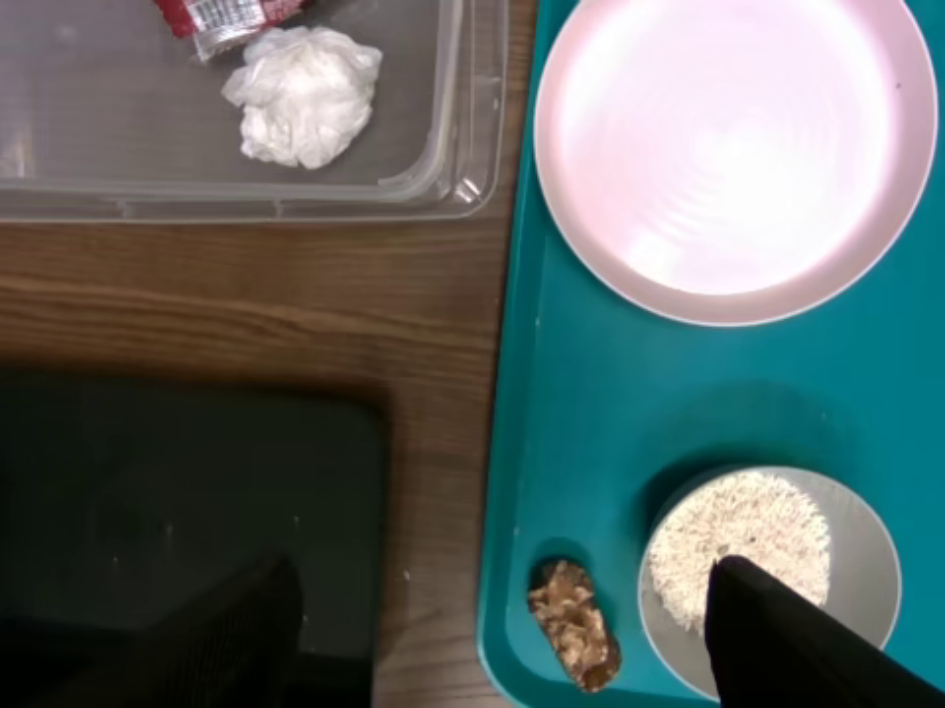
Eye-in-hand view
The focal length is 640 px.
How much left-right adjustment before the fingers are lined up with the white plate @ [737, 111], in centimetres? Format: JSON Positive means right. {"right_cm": 11.5}
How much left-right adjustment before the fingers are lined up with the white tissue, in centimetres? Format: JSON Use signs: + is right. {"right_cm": -9.5}
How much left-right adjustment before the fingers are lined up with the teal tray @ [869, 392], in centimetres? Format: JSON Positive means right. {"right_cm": 18.9}
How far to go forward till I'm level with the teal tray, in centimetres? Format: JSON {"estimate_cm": 21.8}
